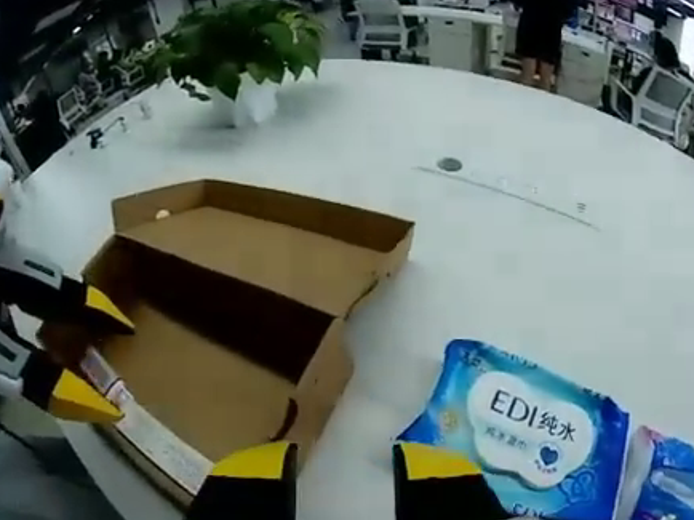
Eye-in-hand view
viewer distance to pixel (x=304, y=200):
38.1 centimeters
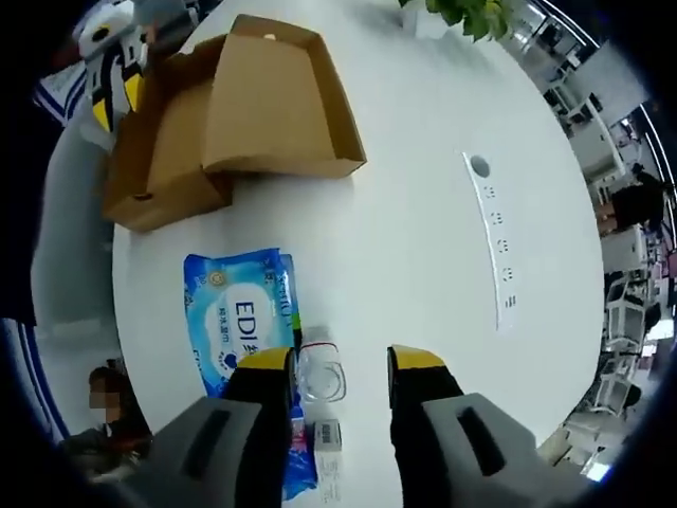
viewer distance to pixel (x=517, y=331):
25.0 centimeters
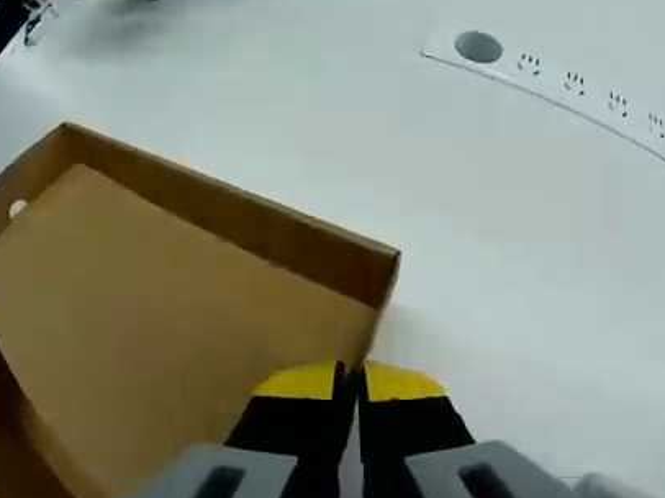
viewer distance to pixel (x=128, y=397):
15.8 centimeters
